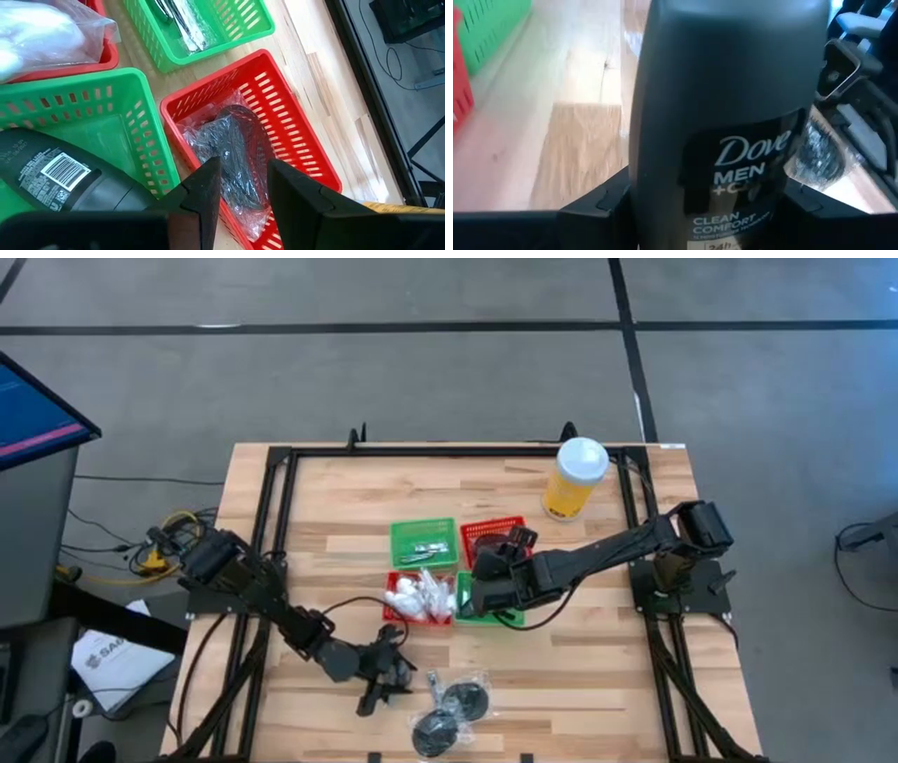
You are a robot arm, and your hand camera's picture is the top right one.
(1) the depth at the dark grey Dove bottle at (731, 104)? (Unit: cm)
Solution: 4.5 cm.
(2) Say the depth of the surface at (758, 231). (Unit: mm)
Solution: 68 mm.
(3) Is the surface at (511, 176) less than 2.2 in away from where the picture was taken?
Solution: No.
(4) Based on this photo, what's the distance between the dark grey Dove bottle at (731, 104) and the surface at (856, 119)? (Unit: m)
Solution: 0.211 m.
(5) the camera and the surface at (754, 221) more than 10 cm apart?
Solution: No.
